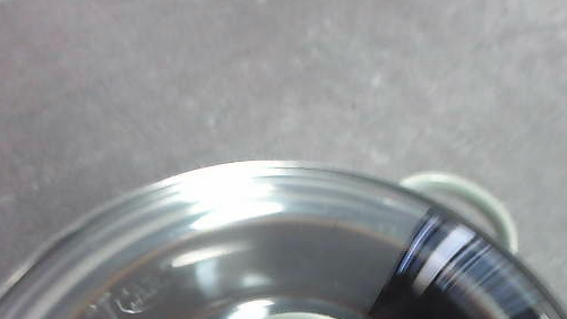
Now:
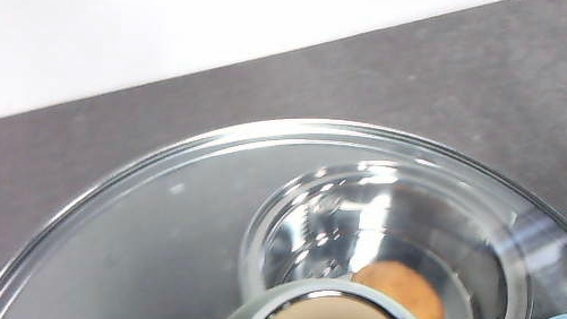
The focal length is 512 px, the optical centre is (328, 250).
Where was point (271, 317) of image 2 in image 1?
moved
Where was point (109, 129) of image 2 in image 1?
out of view
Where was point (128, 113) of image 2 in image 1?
out of view
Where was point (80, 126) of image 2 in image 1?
out of view
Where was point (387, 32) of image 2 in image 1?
out of view
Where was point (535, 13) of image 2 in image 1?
out of view
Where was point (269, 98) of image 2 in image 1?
[29, 66]
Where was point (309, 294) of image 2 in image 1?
moved
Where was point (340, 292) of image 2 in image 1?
moved
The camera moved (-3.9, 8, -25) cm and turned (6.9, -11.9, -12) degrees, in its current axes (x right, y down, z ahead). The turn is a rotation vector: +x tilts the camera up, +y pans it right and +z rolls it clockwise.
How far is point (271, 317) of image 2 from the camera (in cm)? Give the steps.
Match in image 1: it moved, so can't triangulate
Estimated depth ≈ 11.7 cm
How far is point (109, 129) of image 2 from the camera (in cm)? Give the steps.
Match in image 1: out of view, so can't triangulate
Estimated depth ≈ 69.0 cm
